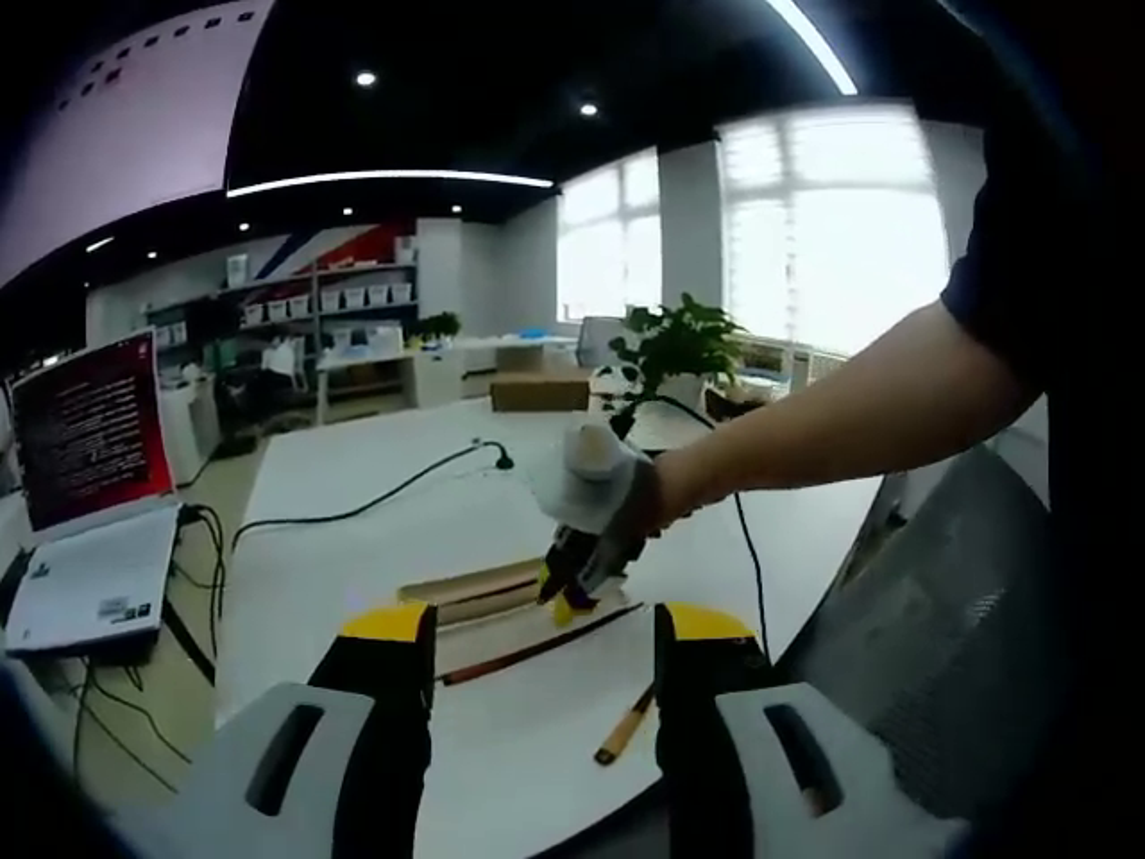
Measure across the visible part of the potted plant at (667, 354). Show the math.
True size ≈ 31.4 cm
Edge pixels: (651, 309), (686, 405)
Size in pixels = sqrt((686 - 651)^2 + (405 - 309)^2) = 102 px
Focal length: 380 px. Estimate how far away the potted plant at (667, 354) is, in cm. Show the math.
Distance = focal length * true size / size in pixels = 380 * 31.4 / 102 = 117.0 cm
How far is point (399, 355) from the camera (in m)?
2.995
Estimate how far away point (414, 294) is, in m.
5.080
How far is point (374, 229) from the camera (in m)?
4.727
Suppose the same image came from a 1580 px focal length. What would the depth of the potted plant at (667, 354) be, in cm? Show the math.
Distance = focal length * true size / size in pixels = 1580 * 31.4 / 102 = 486.4 cm
